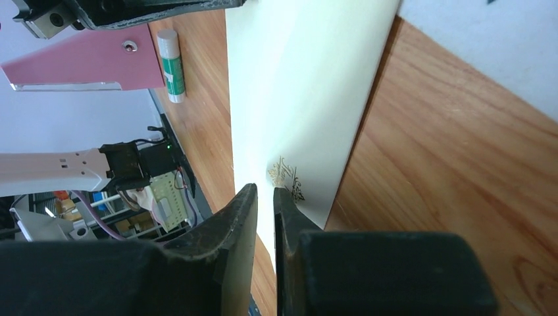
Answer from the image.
Is the camera more than 0.14 m away from the spot at pixel (491, 189)?
[A] Yes
[B] No
B

Is the camera more than 2 m away from the spot at pixel (169, 201)?
[A] Yes
[B] No
B

Is the camera more than 0.12 m away from the spot at pixel (475, 241)?
[A] Yes
[B] No
B

Is the camera more than 0.05 m away from the spot at pixel (427, 90)?
[A] No
[B] Yes
B

Is the camera more than 0.2 m away from the spot at pixel (391, 84)?
[A] No
[B] Yes
A

Is the camera more than 0.1 m away from the spot at pixel (445, 153)?
[A] Yes
[B] No
B

